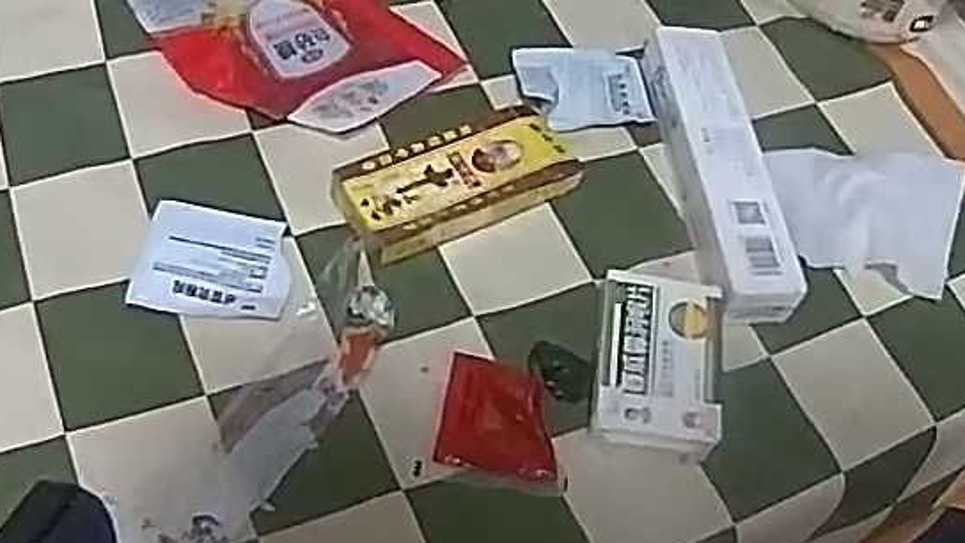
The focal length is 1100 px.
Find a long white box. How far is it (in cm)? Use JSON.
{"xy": [724, 171], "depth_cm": 64.0}
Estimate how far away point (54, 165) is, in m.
0.560
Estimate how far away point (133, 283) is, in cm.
53.1
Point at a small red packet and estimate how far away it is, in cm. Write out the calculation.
Pixel: (499, 419)
Endpoints: (441, 408), (546, 432)
Size in pixels = √((546 − 441)² + (432 − 408)²) = 108 px
Real size ≈ 5.3 cm
Distance from the camera = focal length × real size ÷ size in pixels = 1100 × 5.3 ÷ 108 = 54.0 cm
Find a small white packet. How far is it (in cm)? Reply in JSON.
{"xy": [210, 259], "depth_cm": 55.0}
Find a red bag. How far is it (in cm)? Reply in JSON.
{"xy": [313, 52], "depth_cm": 65.1}
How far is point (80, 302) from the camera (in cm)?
51.7
